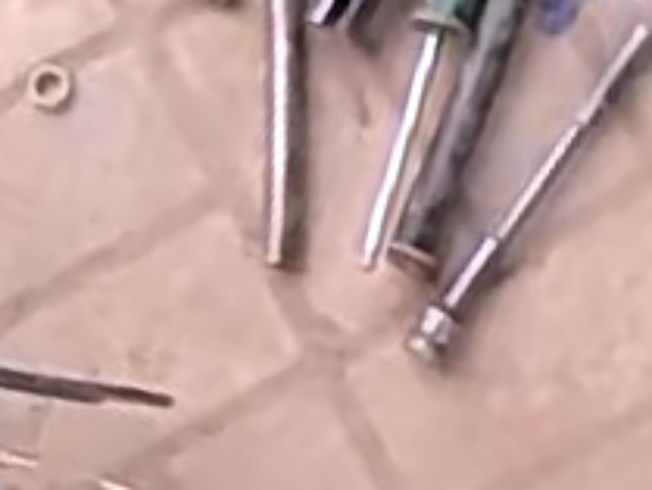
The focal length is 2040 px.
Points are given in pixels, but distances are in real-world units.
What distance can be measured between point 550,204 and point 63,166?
9.82 inches

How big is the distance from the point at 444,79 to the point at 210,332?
0.574ft

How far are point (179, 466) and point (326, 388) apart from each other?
0.082 metres

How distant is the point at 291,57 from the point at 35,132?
138 millimetres

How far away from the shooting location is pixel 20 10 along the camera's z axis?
1.057m

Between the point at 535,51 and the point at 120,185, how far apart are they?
8.80 inches

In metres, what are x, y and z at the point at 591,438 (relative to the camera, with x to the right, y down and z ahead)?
(0.130, 0.095, 1.010)

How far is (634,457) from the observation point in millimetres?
1007

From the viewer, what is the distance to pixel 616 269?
1.024 metres

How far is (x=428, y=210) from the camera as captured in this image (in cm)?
101.8

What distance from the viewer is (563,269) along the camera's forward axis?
1025 millimetres

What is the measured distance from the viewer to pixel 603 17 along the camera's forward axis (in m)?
1.041

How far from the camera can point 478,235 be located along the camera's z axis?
1015mm

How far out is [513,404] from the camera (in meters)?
1.013

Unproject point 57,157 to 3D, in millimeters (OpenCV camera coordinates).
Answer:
(-138, -45, 1048)

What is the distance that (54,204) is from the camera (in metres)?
1.047

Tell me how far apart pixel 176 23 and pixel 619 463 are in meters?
0.317

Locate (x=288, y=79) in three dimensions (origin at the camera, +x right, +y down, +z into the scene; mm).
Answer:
(-19, -86, 1054)
